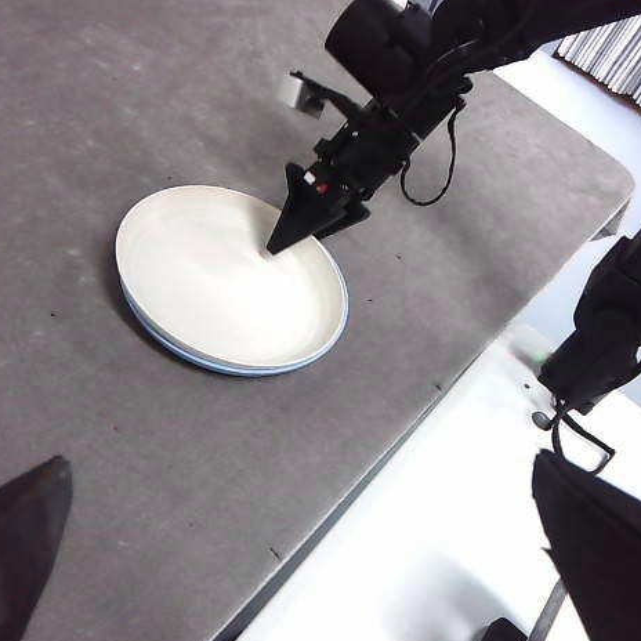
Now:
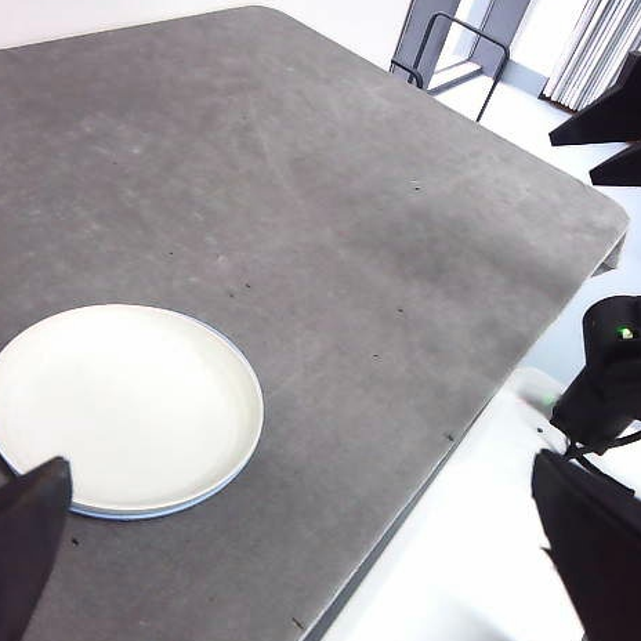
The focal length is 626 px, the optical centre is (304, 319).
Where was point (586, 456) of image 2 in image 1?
[570, 414]
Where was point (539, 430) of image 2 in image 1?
[526, 386]
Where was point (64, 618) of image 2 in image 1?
hidden
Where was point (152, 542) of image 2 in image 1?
[135, 465]
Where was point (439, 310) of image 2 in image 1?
[438, 260]
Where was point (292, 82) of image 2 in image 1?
[304, 10]
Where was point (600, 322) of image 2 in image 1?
[600, 282]
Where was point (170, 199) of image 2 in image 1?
[170, 122]
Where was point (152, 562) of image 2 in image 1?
[134, 485]
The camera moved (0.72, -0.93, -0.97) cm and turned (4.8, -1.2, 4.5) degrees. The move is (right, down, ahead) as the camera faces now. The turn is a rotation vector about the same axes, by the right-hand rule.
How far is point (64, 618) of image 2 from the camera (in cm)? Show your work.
Same point in image 1: hidden, so can't triangulate
Depth by eye ≈ 39.1 cm
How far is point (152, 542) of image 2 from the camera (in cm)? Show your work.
Same point in image 1: (135, 465)
Lens distortion: small
Without the rotation = (135, 465) rotated by (-4.8, 1.2, -4.5) degrees = (159, 533)
Disparity in y = 533 - 542 = -9 px, too small to triangulate
Depth by eye ≈ 43.7 cm
